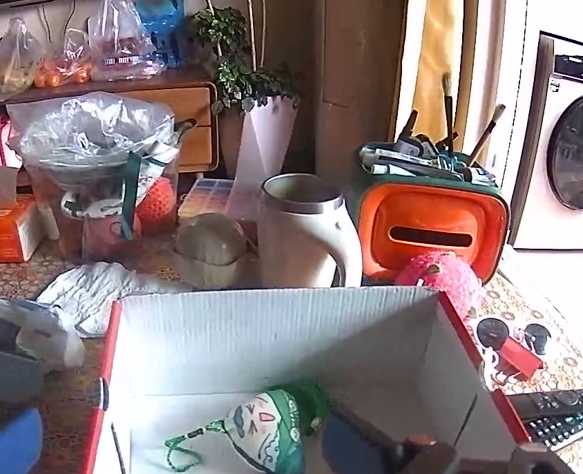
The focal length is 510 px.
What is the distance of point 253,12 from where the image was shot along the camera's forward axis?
5.810ft

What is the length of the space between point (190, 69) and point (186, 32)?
15.8 centimetres

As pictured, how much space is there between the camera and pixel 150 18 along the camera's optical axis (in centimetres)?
180.7

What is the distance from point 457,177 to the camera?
562 mm

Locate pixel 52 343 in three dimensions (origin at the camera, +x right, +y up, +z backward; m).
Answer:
(-0.219, -0.097, -0.431)

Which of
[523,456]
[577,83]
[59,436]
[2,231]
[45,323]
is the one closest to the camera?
[523,456]

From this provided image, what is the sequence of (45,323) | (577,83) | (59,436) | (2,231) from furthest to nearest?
(577,83) > (2,231) > (45,323) > (59,436)

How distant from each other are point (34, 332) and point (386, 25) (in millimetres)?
1530

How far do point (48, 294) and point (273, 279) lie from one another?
26.5cm

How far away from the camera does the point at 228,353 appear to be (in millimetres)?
428

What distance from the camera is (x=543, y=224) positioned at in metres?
1.84

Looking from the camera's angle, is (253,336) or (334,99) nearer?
(253,336)

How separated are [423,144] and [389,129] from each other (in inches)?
41.81

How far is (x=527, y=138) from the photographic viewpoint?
1.71 metres

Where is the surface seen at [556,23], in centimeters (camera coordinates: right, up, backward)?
(95.5, 74.9, -151.9)

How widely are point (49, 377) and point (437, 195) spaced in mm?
452

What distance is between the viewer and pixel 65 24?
1.79 m

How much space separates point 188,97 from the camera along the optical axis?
1719mm

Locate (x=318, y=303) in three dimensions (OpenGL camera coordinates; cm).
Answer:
(2.2, -5.4, -42.0)

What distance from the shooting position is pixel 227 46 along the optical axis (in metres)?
1.80

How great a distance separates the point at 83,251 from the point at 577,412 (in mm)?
609

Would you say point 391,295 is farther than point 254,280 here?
No

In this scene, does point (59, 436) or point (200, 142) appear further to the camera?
point (200, 142)
